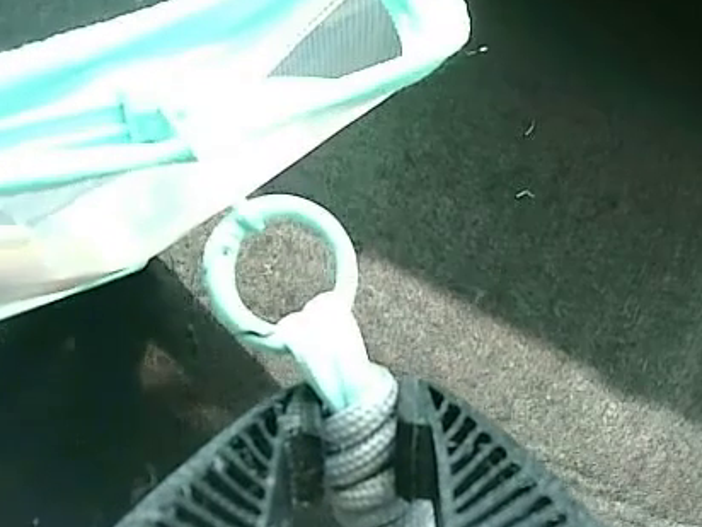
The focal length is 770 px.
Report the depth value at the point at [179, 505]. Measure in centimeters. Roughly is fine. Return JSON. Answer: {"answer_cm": 10}
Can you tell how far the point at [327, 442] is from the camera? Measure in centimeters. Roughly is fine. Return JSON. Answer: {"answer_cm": 13}
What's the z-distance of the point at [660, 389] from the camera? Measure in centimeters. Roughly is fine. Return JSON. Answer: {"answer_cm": 30}
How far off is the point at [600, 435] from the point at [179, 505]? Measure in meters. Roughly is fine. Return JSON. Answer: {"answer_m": 0.23}
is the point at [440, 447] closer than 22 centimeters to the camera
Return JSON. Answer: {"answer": true}
